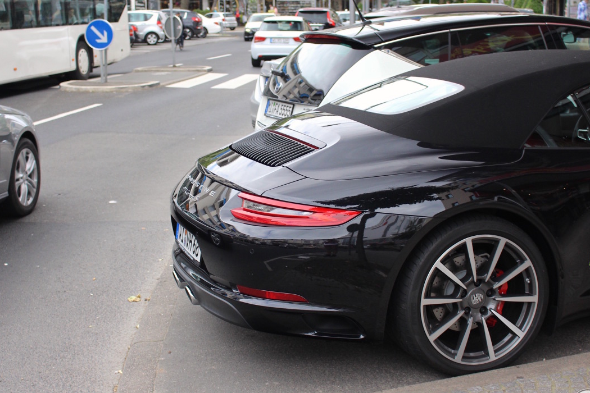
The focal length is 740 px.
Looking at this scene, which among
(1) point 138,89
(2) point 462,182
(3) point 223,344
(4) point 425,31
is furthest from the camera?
(1) point 138,89

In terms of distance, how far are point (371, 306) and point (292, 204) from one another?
22.6 inches

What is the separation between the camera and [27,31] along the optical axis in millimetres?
16076

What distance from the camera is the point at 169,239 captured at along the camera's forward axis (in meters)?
5.93

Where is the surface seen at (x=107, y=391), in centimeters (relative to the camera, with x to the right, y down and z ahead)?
(-89, 92, 353)

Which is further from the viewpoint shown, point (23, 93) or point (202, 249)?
point (23, 93)

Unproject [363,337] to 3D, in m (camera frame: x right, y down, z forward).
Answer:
(0.31, 0.63, 3.35)

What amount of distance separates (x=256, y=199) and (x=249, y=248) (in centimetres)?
24

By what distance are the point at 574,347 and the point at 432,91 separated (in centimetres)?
152

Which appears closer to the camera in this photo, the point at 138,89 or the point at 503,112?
the point at 503,112

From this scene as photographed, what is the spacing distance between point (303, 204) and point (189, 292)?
850 millimetres

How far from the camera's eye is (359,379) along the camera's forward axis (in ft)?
11.7

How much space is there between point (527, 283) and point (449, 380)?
0.64m

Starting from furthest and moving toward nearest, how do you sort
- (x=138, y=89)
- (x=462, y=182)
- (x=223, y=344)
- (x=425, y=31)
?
(x=138, y=89), (x=425, y=31), (x=223, y=344), (x=462, y=182)

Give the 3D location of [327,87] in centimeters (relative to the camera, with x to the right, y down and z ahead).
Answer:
(27, -89, 601)

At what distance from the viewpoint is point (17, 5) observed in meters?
15.6

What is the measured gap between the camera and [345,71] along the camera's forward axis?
5.96 meters

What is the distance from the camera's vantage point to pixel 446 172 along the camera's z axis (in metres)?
3.38

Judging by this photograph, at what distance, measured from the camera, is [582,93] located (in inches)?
151

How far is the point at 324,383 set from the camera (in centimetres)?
352

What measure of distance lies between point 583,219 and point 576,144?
0.42 m

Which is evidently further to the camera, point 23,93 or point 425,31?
point 23,93

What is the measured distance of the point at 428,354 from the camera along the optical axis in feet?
11.1
